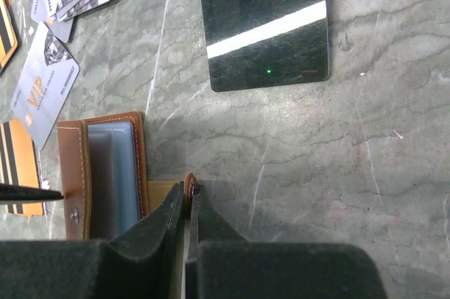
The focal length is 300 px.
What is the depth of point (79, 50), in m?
0.201
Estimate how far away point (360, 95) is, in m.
0.109
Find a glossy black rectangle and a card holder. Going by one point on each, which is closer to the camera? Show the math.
Glossy black rectangle: at (266, 25), depth ≈ 12.2 cm
Card holder: at (111, 196), depth ≈ 16.2 cm
Comparison: 12.2 < 16.2
Closer: glossy black rectangle
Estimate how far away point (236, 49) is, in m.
0.131
